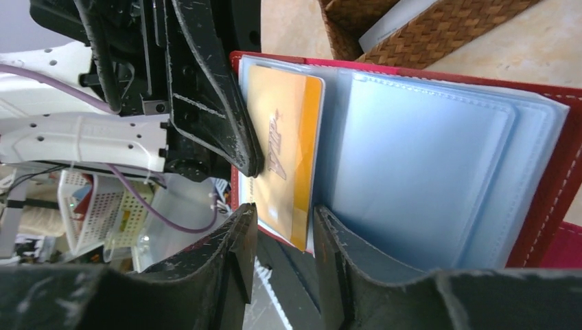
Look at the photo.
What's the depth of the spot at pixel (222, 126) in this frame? ~170 millimeters
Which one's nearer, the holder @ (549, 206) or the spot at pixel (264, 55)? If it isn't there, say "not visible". The holder @ (549, 206)
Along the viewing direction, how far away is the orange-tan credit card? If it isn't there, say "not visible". ~142 millimeters
